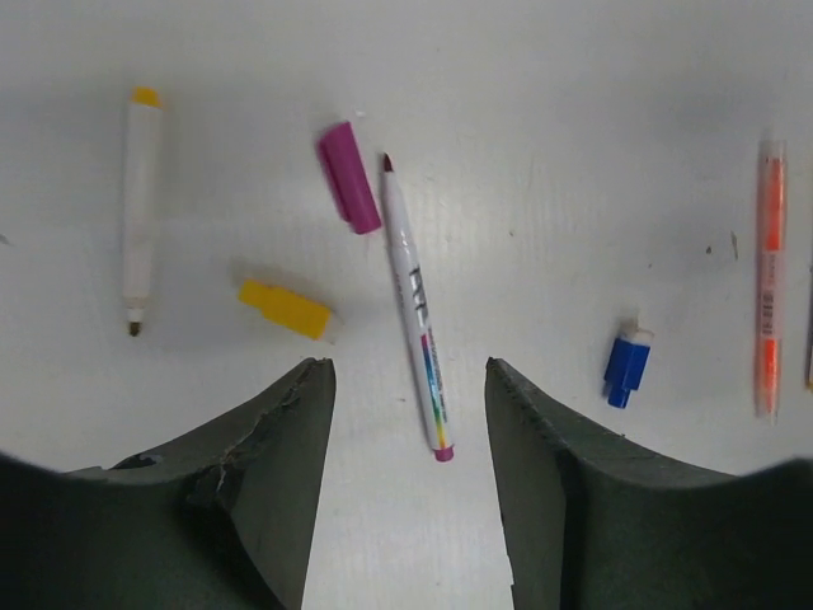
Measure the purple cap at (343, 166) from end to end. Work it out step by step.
Physical size ≈ 4.1 cm
Endpoints: (331, 127), (364, 232)
Size in the image = sqrt((364 - 331)^2 + (232 - 127)^2) = 110 px
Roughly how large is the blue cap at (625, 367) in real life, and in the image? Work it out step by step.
Physical size ≈ 3.9 cm
Endpoints: (614, 406), (637, 329)
Size in the image = sqrt((637 - 614)^2 + (406 - 329)^2) = 80 px
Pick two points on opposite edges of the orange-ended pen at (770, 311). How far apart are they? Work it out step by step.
Physical size ≈ 15.2 cm
Endpoints: (769, 416), (773, 141)
Size in the image = sqrt((773 - 769)^2 + (416 - 141)^2) = 275 px
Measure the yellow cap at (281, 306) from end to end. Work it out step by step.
Physical size ≈ 3.5 cm
Endpoints: (242, 289), (327, 326)
Size in the image = sqrt((327 - 242)^2 + (326 - 289)^2) = 93 px
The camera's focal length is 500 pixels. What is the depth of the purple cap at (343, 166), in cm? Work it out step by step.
Distance = focal length * physical size / size in the image = 500 * 4.1 / 110 = 18.6 cm
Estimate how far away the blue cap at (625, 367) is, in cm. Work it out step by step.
Distance = focal length * physical size / size in the image = 500 * 3.9 / 80 = 24.4 cm
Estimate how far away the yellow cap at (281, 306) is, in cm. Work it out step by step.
Distance = focal length * physical size / size in the image = 500 * 3.5 / 93 = 18.8 cm
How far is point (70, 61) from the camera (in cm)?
16.6
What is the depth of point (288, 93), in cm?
18.5
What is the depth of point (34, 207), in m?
0.172
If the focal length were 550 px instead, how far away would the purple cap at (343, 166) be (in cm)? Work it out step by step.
Distance = focal length * physical size / size in the image = 550 * 4.1 / 110 = 20.5 cm
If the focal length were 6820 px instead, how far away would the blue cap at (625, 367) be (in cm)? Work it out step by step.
Distance = focal length * physical size / size in the image = 6820 * 3.9 / 80 = 332.5 cm
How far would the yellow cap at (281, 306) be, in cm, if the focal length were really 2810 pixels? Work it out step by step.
Distance = focal length * physical size / size in the image = 2810 * 3.5 / 93 = 105.8 cm
